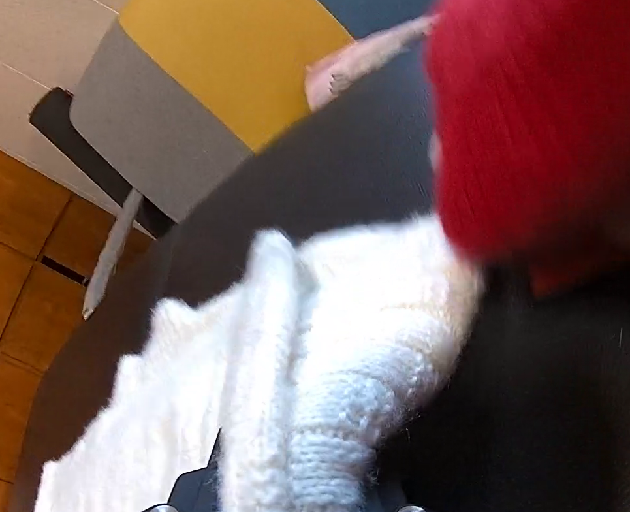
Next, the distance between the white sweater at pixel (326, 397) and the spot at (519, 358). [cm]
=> 6.6 centimeters.
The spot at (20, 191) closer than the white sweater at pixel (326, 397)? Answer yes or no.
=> No.
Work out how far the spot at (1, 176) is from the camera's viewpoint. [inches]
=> 47.9 inches.
